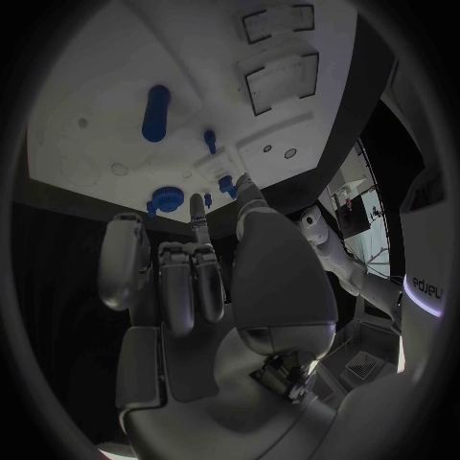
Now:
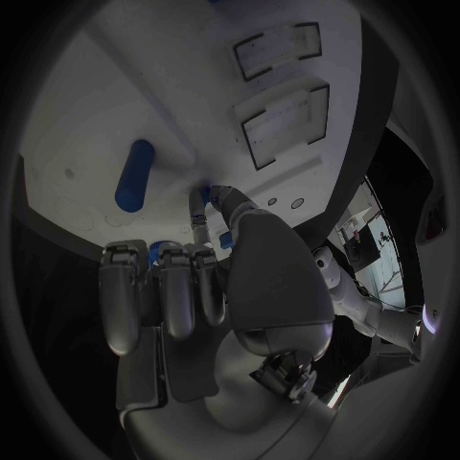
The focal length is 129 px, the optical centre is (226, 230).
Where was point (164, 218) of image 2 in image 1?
[168, 163]
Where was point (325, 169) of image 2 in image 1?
[317, 125]
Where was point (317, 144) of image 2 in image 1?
[308, 100]
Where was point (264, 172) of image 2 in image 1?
[261, 119]
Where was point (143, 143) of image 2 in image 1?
[160, 88]
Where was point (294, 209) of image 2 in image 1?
[287, 159]
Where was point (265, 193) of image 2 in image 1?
[262, 139]
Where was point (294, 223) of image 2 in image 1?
[287, 174]
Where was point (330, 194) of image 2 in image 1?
[321, 150]
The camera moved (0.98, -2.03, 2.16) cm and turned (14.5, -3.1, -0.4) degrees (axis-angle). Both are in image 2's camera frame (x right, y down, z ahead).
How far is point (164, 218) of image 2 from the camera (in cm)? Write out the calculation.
Same point in image 1: (168, 163)
Lens distortion: too large to triangulate
Estimated depth ≈ 15.2 cm
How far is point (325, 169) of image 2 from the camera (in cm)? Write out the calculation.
Same point in image 1: (317, 125)
Lens distortion: too large to triangulate
Estimated depth ≈ 13.8 cm
